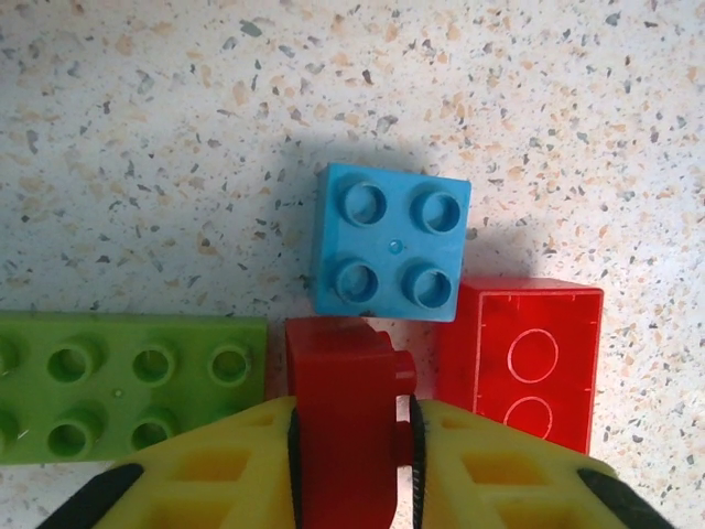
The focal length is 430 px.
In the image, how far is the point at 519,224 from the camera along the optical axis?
0.385 feet

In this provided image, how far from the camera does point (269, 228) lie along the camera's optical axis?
0.105 m

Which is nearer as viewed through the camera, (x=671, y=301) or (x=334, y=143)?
(x=334, y=143)

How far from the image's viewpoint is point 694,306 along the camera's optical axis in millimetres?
132

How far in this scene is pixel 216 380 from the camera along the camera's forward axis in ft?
0.302

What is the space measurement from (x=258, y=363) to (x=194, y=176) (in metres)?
0.046

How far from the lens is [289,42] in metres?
0.101

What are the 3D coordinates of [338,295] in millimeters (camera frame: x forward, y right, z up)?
(88, -3, -7)

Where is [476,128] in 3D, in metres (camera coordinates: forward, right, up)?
(0.112, 0.033, 0.036)

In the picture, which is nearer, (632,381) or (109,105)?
(109,105)

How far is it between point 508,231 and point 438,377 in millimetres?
44

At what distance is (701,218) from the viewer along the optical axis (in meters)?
0.129

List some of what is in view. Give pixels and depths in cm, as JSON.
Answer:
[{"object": "lime green brick", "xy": [121, 386], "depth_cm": 9.2}, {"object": "blue brick", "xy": [390, 244], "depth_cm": 9.0}, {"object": "red brick", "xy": [344, 368], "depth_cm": 7.6}]

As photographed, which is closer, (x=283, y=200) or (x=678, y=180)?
(x=283, y=200)

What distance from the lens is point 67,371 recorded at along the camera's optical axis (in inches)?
3.54

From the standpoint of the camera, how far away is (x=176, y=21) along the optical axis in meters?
0.096

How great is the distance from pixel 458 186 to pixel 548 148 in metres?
0.042

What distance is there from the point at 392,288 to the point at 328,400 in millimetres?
27
